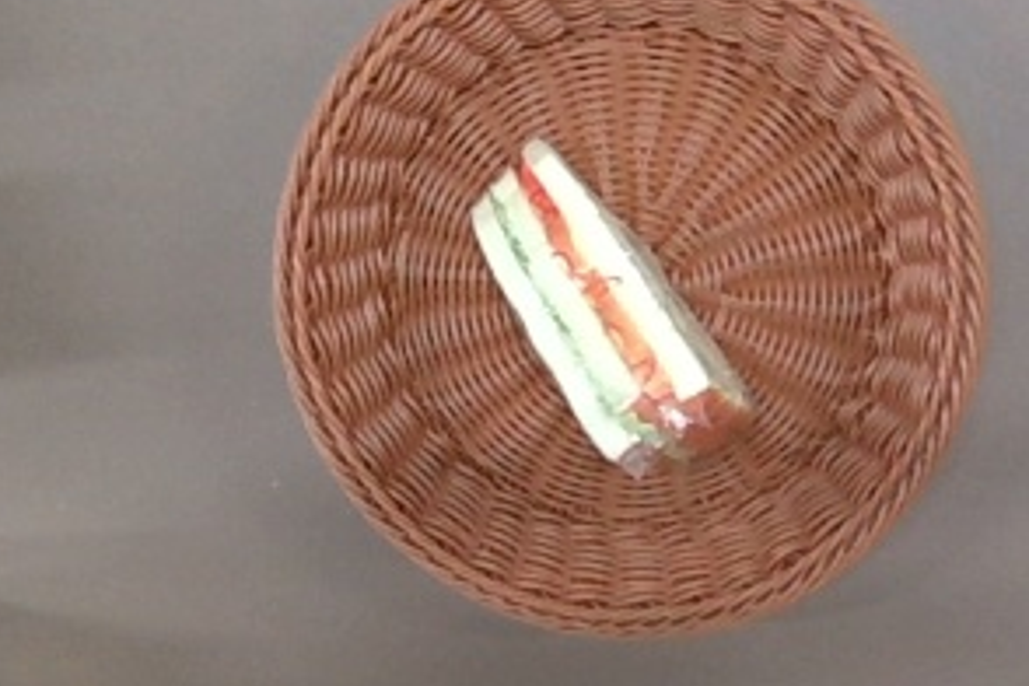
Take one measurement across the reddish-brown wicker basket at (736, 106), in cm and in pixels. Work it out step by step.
Real size ≈ 28.9 cm
Edges: (312, 117), (948, 435)
Size in the image = √((948 − 312)² + (435 − 117)²) = 711 px
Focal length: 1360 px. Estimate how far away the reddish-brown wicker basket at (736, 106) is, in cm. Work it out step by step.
Depth = focal length × real size ÷ size in the image = 1360 × 28.9 ÷ 711 = 55.3 cm
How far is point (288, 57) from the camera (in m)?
0.59
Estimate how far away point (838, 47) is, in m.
0.54
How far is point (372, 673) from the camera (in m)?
0.66
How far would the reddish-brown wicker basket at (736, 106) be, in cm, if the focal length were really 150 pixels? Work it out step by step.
Depth = focal length × real size ÷ size in the image = 150 × 28.9 ÷ 711 = 6.1 cm
